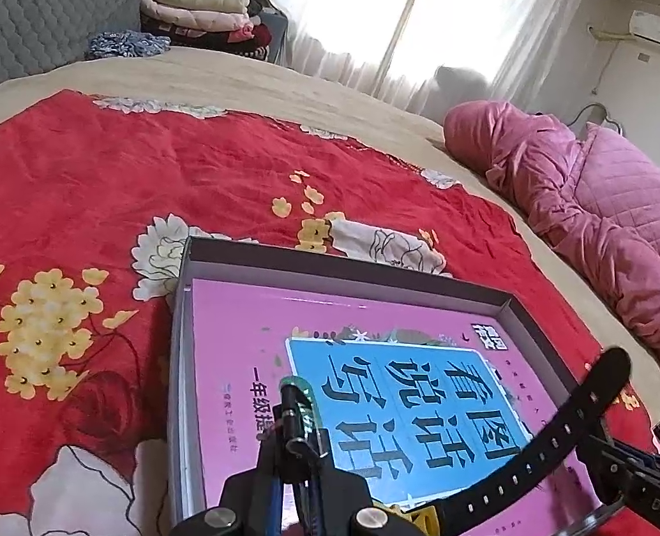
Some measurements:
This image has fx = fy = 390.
Estimate the true distance between the spot at x=490, y=67 and the spot at x=296, y=267. Measure in cm. 313.2 cm
Measured from the camera, is the spot at x=113, y=254 farther than the spot at x=76, y=484? Return a boolean. True
What's the straight distance from the spot at x=615, y=208 over to the spot at x=113, y=254 in cm? 104.1 cm
Which is at less depth: the spot at x=202, y=526 or the spot at x=448, y=83? The spot at x=202, y=526
How far from the spot at x=76, y=484 is the spot at x=202, y=526 in cm? 9.5 cm
